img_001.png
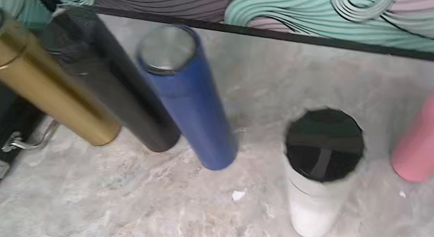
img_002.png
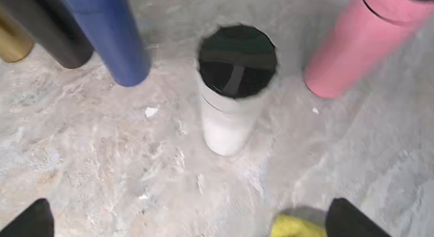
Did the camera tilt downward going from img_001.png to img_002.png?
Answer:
Yes
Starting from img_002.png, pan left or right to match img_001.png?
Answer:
Left
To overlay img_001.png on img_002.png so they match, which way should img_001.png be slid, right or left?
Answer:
Left
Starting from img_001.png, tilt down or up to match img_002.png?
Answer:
Down
